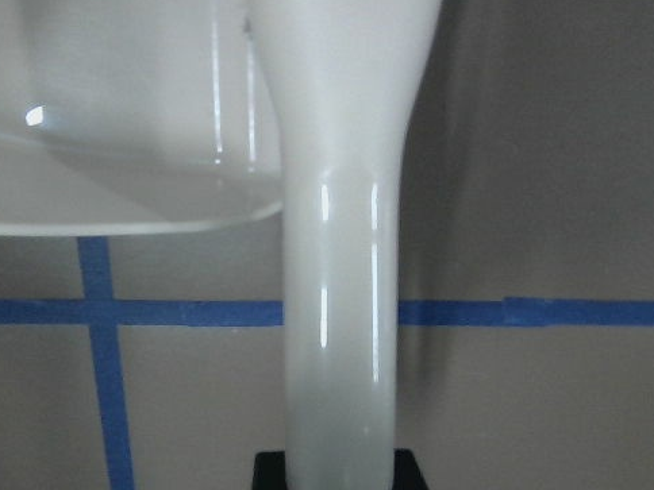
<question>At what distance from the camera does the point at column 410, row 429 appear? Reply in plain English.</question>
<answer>That's 9.4 inches.</answer>
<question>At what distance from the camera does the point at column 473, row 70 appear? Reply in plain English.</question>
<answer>That's 7.4 inches.</answer>
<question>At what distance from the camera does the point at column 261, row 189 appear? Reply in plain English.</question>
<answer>That's 7.3 inches.</answer>
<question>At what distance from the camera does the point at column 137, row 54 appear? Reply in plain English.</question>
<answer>That's 7.1 inches.</answer>
